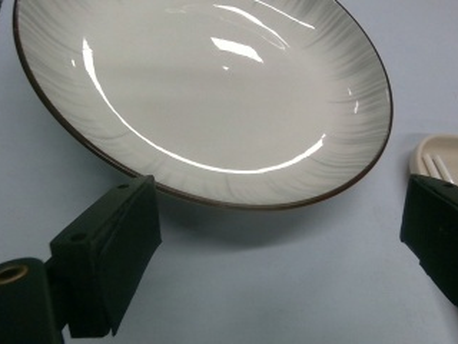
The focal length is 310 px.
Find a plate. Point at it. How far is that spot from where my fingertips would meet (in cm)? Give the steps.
Where the fingertips would meet: pixel (277, 192), depth ≈ 11.4 cm
Plate: pixel (223, 95), depth ≈ 17.5 cm
Forward = object depth − fingertip depth = 17.5 − 11.4 = 6.1 cm
Right of the fingertips ≈ -2.5 cm
Down from the fingertips ≈ -5.1 cm
Total distance = √(forward² + right² + down²) = √(6.1² + (-2.5)² + (-5.1)²) = 8.3 cm
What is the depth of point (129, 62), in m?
0.16
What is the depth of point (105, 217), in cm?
6.8
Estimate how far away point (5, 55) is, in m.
0.15
